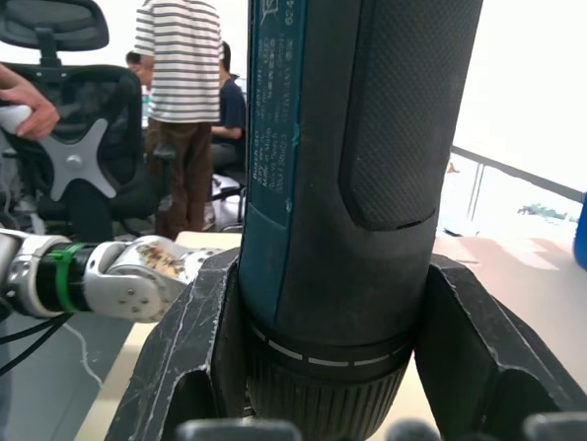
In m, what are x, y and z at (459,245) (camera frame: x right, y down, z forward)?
(0.280, 0.042, 0.648)

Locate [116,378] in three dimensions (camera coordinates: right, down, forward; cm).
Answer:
(-14.4, 12.9, 31.7)

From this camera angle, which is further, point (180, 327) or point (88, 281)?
point (88, 281)

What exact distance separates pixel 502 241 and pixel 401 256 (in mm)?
703

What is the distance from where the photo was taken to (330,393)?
74 millimetres

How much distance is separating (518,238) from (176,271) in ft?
2.047

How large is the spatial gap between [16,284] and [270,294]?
1.082ft

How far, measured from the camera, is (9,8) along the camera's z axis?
1007mm

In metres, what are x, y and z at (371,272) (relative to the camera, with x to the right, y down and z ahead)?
(0.013, 0.009, 0.065)

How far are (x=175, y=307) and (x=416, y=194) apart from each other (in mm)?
46

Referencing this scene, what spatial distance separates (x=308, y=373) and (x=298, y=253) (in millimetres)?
25

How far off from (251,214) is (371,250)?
22mm

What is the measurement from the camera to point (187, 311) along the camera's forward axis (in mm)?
67

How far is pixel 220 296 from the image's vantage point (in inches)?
2.72

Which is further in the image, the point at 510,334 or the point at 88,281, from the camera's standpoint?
the point at 88,281

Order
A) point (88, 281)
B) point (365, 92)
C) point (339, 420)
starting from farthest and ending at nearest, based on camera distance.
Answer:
point (88, 281)
point (339, 420)
point (365, 92)

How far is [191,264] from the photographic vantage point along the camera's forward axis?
321 mm

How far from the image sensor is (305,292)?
66mm

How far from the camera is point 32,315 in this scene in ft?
1.063

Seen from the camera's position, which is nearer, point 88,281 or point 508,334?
point 508,334

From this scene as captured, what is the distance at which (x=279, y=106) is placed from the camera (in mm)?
60

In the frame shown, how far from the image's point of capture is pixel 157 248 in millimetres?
323

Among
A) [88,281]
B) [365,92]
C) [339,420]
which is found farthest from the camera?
[88,281]
